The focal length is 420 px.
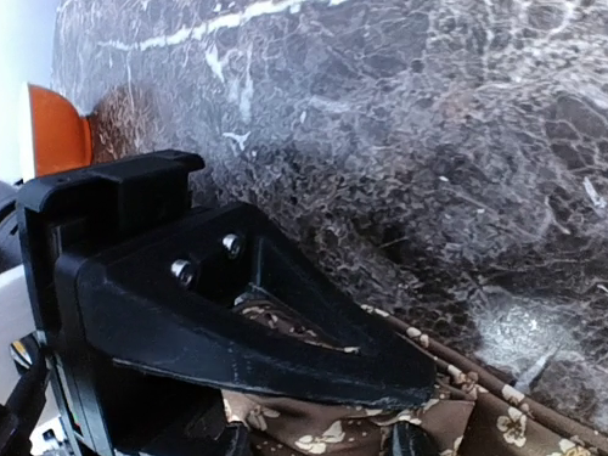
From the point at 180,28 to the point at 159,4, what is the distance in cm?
3.4

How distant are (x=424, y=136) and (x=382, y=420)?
6.8cm

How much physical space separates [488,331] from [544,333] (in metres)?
0.014

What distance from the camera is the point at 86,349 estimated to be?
0.086 metres

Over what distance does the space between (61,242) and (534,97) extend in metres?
0.110

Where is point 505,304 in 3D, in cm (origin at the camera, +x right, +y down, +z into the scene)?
(4.5, 1.7, 8.5)

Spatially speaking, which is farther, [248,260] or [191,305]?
[248,260]

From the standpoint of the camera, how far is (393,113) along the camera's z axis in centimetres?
10.0

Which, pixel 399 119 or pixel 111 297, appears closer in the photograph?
pixel 111 297

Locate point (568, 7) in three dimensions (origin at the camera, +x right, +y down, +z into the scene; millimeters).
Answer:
(52, -44, 63)

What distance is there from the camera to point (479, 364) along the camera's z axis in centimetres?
9.2

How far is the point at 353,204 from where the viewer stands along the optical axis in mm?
115

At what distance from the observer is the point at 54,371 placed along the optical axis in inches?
3.87

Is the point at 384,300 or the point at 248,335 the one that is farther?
the point at 384,300

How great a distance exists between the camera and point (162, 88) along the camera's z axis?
0.197m

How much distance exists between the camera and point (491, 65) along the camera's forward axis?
0.258ft

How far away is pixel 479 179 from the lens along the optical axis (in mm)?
86
